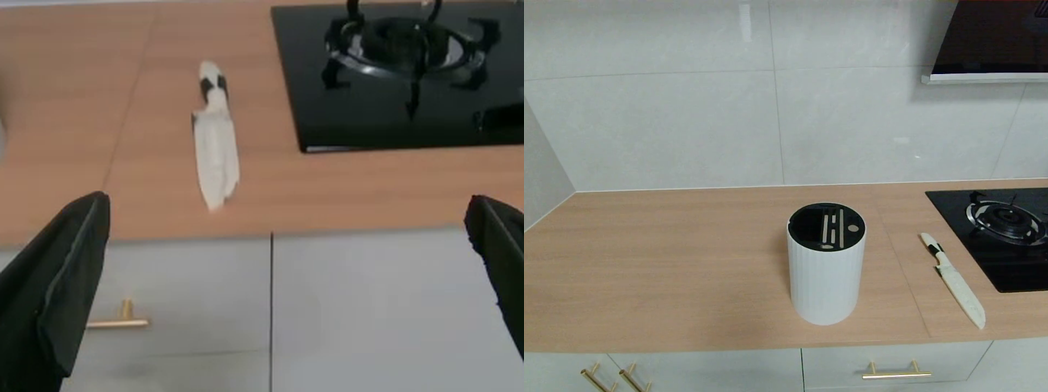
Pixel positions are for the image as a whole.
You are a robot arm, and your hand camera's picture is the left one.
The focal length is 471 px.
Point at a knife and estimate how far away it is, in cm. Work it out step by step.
Position in the image: (216, 154)
Edges: (194, 137), (235, 133)
Apparent span = sqrt((235 - 194)^2 + (137 - 133)^2) = 41 px
Actual span ≈ 3.9 cm
Depth = focal length * actual span / apparent span = 471 * 3.9 / 41 = 44.8 cm
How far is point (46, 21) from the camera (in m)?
0.667
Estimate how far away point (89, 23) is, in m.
0.656
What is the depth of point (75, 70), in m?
0.566
